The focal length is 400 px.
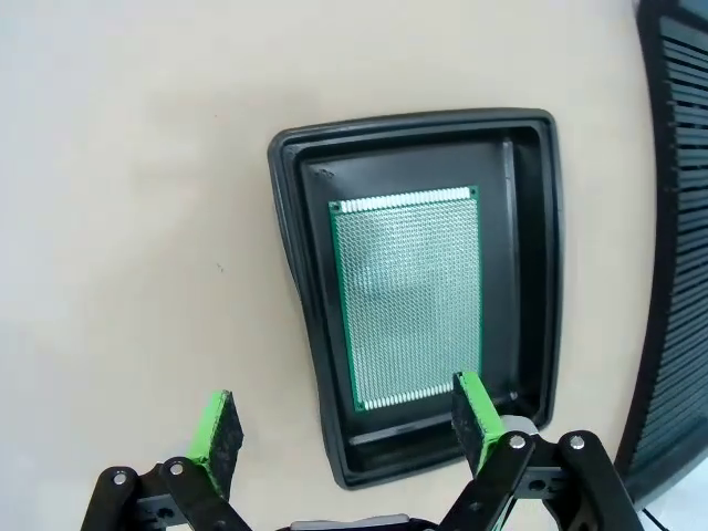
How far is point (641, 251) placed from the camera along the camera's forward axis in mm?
239

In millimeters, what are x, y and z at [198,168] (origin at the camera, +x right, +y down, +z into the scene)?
(-70, -46, 169)

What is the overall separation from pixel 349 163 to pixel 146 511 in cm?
16.2

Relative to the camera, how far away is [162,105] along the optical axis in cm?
15.8

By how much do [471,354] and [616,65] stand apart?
0.703 ft

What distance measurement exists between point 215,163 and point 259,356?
0.319 ft

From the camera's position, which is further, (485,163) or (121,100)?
(485,163)

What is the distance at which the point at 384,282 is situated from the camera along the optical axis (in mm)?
199

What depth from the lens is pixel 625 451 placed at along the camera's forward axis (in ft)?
0.94

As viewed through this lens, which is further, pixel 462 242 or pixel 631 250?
pixel 631 250

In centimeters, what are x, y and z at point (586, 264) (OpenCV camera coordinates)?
(15.0, -0.4, 22.8)

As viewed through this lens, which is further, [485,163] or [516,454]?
[485,163]

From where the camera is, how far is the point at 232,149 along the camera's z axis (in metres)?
0.17

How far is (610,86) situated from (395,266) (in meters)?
0.19

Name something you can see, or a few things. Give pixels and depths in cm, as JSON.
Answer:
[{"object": "BCB", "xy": [406, 295], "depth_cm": 20.3}]

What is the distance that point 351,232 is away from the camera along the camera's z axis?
0.622 feet

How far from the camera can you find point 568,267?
22.5 centimetres

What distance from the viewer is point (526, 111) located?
0.537ft
